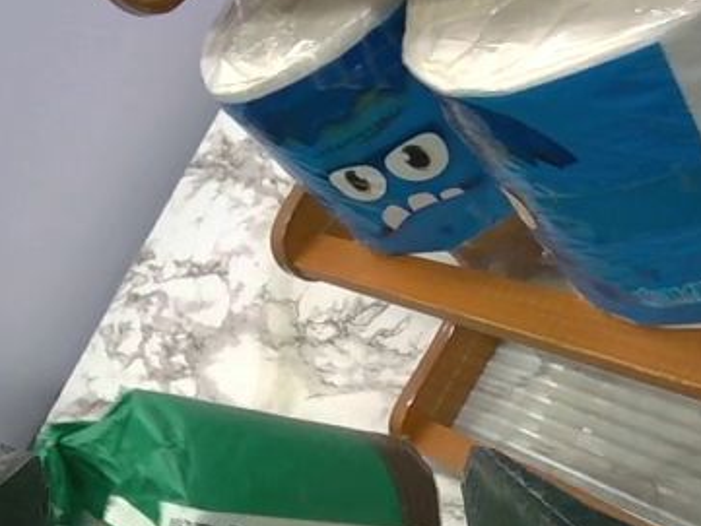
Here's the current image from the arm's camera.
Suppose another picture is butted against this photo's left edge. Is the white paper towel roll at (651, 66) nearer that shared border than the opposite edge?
no
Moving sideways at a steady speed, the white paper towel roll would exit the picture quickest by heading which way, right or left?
right
